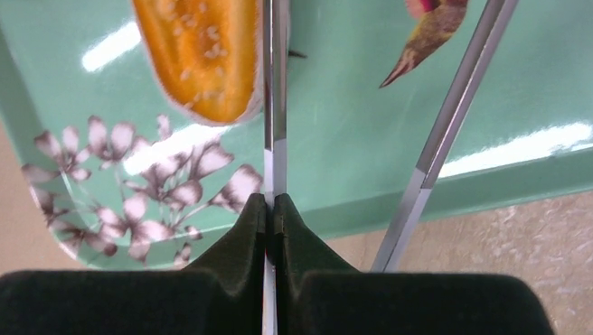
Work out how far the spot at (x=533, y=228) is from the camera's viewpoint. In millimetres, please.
About 194 mm from the camera.

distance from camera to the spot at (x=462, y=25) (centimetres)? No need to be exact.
Estimated at 17 cm.

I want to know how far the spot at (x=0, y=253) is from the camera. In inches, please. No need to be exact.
Roughly 11 in.

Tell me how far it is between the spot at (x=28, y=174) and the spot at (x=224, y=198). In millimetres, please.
118 mm or so.

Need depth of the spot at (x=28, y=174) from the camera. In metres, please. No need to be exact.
Around 0.22 m.

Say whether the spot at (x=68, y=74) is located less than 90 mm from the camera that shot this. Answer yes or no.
No

